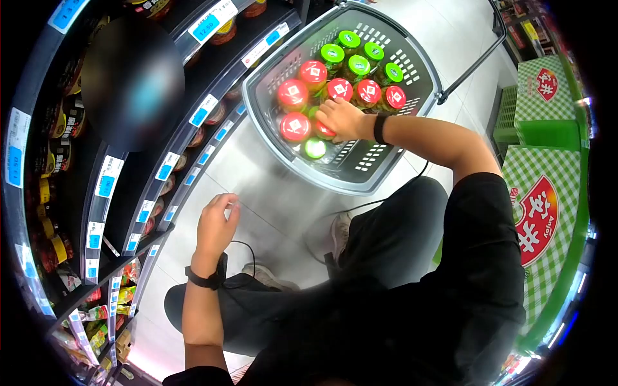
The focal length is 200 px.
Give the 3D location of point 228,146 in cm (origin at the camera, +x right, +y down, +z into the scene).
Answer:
(-30.6, -15.1, 75.9)

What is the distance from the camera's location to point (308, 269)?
0.835 metres

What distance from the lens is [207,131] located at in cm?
57.2

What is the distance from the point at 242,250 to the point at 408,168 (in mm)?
839

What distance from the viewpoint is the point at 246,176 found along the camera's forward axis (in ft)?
2.470

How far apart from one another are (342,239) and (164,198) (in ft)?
2.327

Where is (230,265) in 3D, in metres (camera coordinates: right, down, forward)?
(-0.327, 0.367, 0.784)

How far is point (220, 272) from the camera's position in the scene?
1.161 feet

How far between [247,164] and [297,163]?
420 millimetres

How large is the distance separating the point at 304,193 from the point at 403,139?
530mm

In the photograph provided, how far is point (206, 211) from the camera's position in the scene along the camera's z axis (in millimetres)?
345

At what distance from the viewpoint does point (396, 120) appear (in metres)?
0.331

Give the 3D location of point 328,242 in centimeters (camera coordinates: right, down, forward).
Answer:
(10.7, 25.5, 81.5)

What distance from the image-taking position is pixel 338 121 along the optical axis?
43.0 cm

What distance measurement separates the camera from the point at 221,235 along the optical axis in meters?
0.332

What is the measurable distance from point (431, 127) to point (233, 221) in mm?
404

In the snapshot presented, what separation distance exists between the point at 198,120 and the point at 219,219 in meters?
0.239

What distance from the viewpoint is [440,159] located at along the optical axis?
0.257 m
